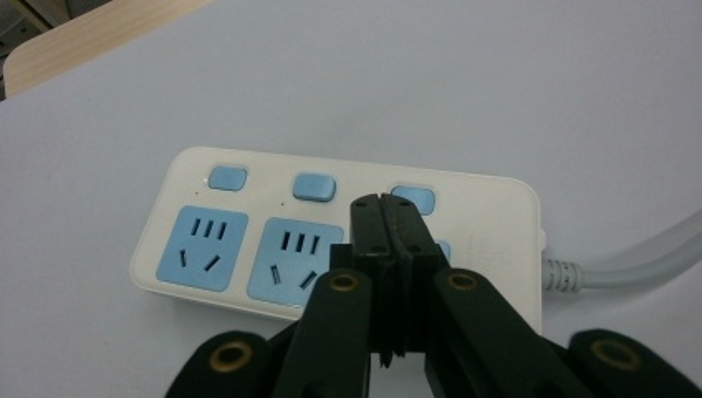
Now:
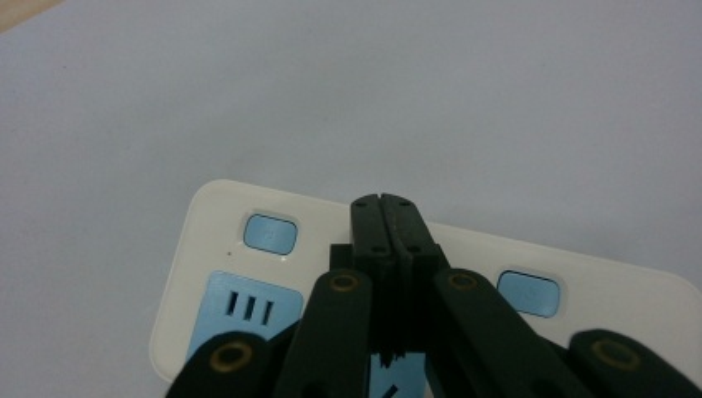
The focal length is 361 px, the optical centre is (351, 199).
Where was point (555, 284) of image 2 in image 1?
[431, 192]
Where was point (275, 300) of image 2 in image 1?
[228, 221]
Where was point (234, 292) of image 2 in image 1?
[198, 219]
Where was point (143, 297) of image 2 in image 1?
[130, 254]
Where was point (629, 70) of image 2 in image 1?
[499, 71]
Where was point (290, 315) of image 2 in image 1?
[238, 230]
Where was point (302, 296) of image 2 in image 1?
[247, 216]
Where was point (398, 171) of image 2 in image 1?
[333, 149]
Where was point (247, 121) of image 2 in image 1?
[222, 124]
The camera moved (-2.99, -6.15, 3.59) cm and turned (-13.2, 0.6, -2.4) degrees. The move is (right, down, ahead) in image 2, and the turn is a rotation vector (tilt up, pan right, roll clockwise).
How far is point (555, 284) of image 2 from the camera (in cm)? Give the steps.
Same point in image 1: (431, 192)
Lens distortion: small
Corrected for the turn = (431, 192) rotated by (13.2, -0.6, 2.4) degrees = (431, 110)
Parallax in y = 110 - 284 = -174 px
Pixels from centre = 110 - 199 = -89 px
Depth = (focal length · move down - pixels from centre · move ahead) / parallax = (361 · (-6.15) - (-89) · 3.59) / (-174) = (-2220.15 - (-319.51)) / (-174) = -1900.64 / (-174) = 10.9 cm
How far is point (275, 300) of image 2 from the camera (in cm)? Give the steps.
Same point in image 1: (228, 221)
Lens distortion: small
Corrected for the turn = (228, 221) rotated by (13.2, -0.6, 2.4) degrees = (223, 132)
Parallax in y = 132 - 300 = -168 px
Pixels from centre = 132 - 199 = -67 px
Depth = (focal length · move down - pixels from centre · move ahead) / parallax = (361 · (-6.15) - (-67) · 3.59) / (-168) = (-2220.15 - (-240.53)) / (-168) = -1979.62 / (-168) = 11.8 cm
